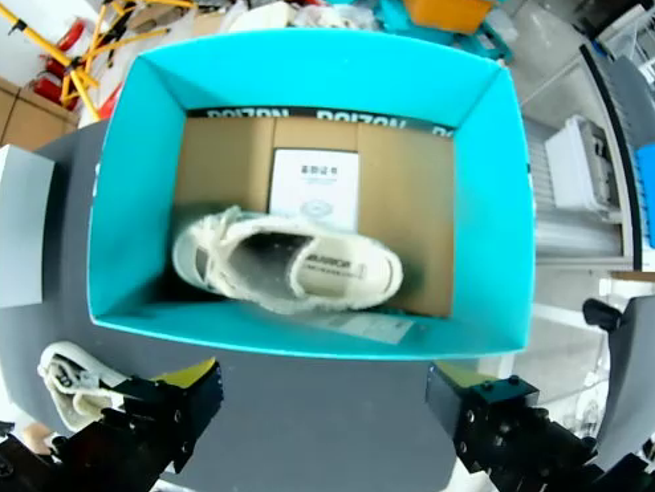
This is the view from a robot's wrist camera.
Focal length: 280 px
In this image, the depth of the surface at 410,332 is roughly 10 inches.
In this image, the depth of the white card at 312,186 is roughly 14 inches.
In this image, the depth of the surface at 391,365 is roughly 13 inches.
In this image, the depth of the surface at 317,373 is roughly 13 inches.
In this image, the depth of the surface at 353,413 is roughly 13 inches.
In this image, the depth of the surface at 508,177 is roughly 9 inches.
